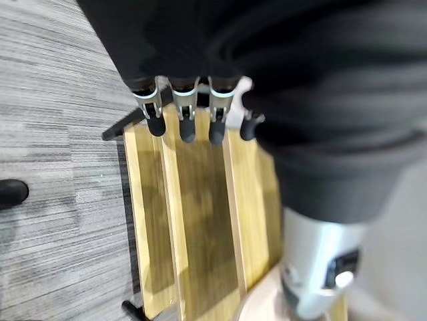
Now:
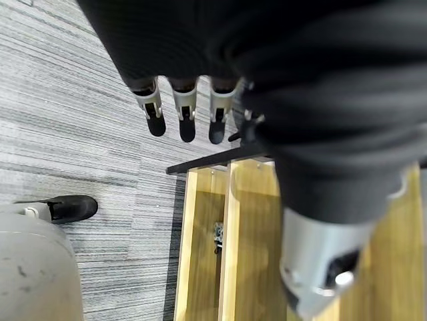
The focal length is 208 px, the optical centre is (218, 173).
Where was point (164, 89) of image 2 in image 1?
[76, 43]
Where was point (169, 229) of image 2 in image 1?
[120, 196]
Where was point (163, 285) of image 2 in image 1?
[126, 249]
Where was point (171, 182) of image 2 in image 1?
[111, 148]
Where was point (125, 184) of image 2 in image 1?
[55, 159]
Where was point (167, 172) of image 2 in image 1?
[104, 138]
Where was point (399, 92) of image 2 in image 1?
on the gripper
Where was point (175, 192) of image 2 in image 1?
[118, 158]
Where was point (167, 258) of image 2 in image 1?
[124, 224]
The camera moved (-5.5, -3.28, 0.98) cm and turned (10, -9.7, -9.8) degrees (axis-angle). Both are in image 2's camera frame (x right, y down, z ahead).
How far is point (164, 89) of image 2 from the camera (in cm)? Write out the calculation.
Match in image 1: (76, 43)
Lens distortion: small
Corrected for the turn = (76, 43) rotated by (-10, 9.7, 9.8) degrees = (149, 81)
Parallax in x = 149 - 164 = -15 px
Pixels from centre = 149 - 218 = -69 px
Depth = (focal length * move right - pixels from centre * move ahead) / parallax = (208 * (-5.5) - (-69) * 0.98) / (-15) = (-1144 - (-67.62)) / (-15) = -1076.38 / (-15) = 71.8 cm
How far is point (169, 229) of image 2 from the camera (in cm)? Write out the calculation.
Match in image 1: (120, 196)
Lens distortion: small
Corrected for the turn = (120, 196) rotated by (-10, 9.7, 9.8) degrees = (153, 217)
Parallax in x = 153 - 169 = -16 px
Pixels from centre = 153 - 218 = -65 px
Depth = (focal length * move right - pixels from centre * move ahead) / parallax = (208 * (-5.5) - (-65) * 0.98) / (-16) = (-1144 - (-63.7)) / (-16) = -1080.3 / (-16) = 67.5 cm
